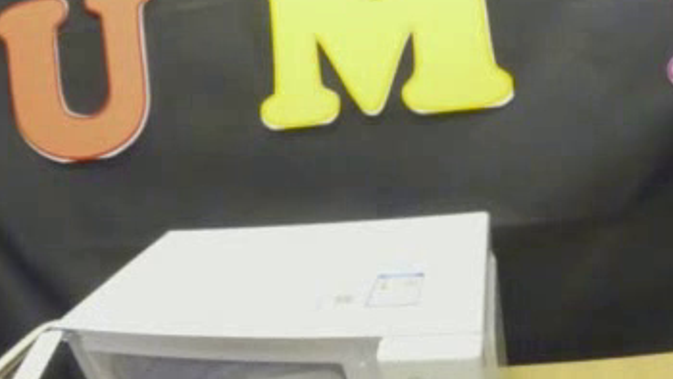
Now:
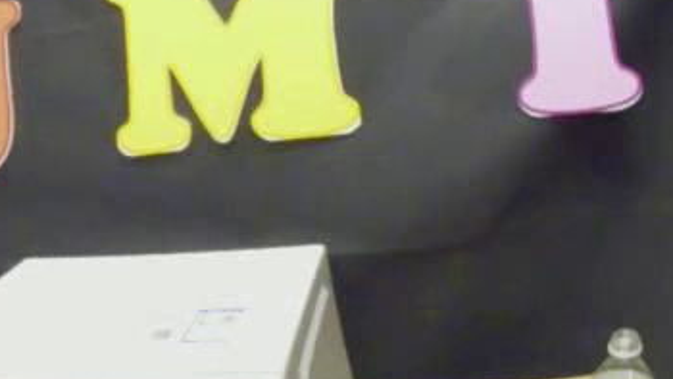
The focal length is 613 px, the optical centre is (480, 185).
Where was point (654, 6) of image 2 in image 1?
out of view
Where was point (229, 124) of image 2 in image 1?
[380, 96]
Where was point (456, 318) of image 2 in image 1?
[601, 290]
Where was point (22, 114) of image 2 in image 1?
[158, 88]
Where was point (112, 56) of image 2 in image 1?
[256, 30]
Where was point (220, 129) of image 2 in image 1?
[370, 102]
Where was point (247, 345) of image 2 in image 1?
[434, 308]
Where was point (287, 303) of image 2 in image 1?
[468, 267]
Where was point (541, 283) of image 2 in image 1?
out of view
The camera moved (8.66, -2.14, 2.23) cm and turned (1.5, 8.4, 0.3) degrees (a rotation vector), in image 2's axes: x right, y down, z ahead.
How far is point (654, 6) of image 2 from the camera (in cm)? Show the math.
Match in image 1: out of view, so can't triangulate
Depth by eye: about 80.7 cm
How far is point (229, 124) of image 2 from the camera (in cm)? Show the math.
Match in image 1: (380, 96)
Lens distortion: too large to triangulate
Depth by eye: about 79.9 cm
